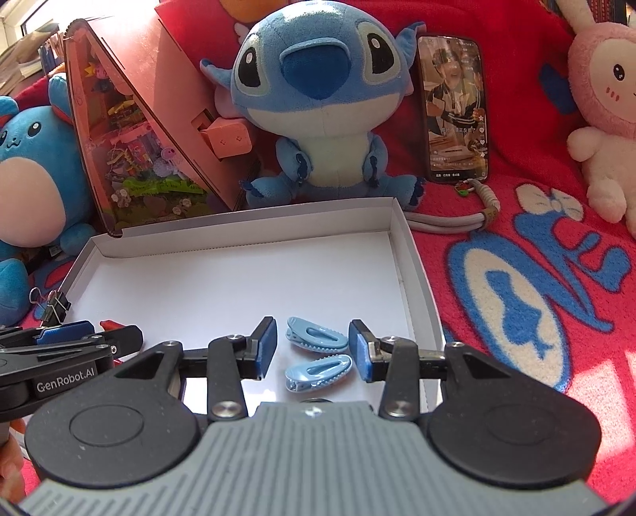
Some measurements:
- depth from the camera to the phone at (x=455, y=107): 256 mm
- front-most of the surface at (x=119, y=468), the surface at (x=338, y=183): the surface at (x=119, y=468)
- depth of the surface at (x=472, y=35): 217 mm
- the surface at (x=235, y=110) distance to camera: 237 mm
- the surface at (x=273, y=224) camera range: 234 mm
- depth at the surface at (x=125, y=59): 168 mm
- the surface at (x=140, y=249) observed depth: 250 mm
